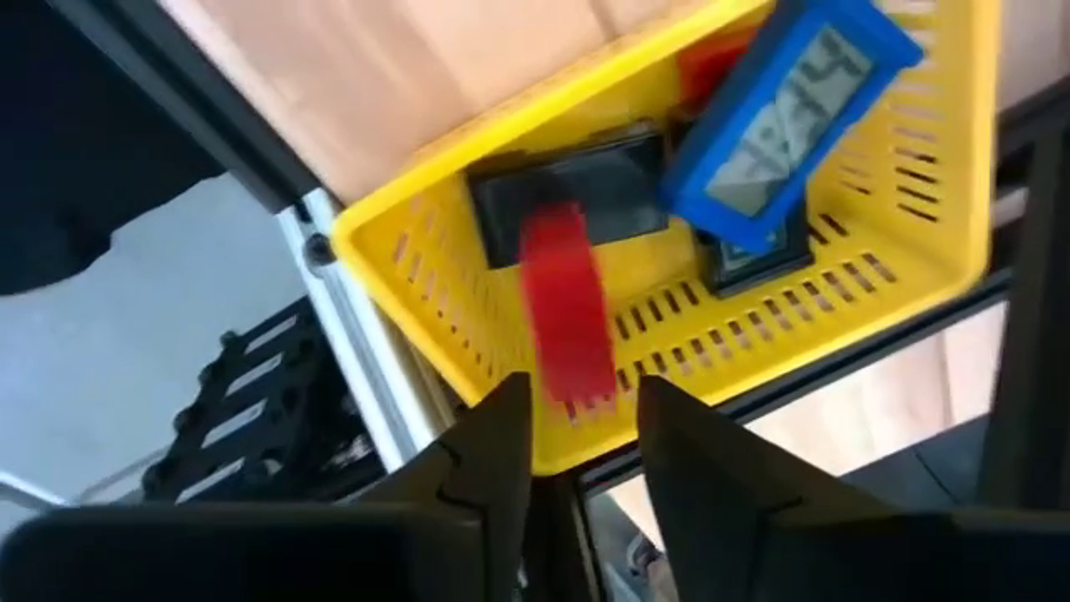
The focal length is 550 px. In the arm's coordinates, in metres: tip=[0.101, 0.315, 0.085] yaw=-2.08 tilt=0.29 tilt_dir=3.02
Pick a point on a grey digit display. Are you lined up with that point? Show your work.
Grey digit display: pixel (830, 69)
Spot straight below the gripper: (543, 222)
Offset right in the image ≈ 0.065 m
Offset up in the image ≈ 0.049 m
Image right, in the arm's axes = (cos(yaw), sin(yaw)) = (cos(-2.08), sin(-2.08)) = (-0.487, -0.873)
Image up, in the arm's axes = (-sin(yaw), cos(yaw)) = (0.873, -0.487)
Move = offset right · image right + offset up · image up = 0.065 · (-0.487, -0.873) + 0.049 · (0.873, -0.487) = (0.011, -0.081) m
New position = tip + move = (0.101, 0.315) + (0.011, -0.081) = (0.112, 0.234) m
Length of the move = √(0.011² + (-0.081)²) = 0.082 m
Lined up (within 0.02 m)? 0.082 ≥ 0.02, so no
